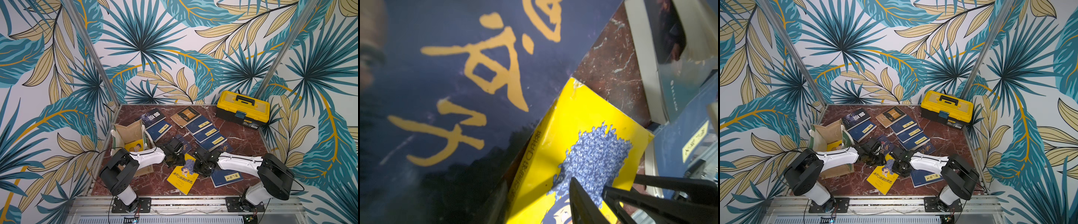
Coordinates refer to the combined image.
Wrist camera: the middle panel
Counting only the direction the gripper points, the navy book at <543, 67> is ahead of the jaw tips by 1 cm.
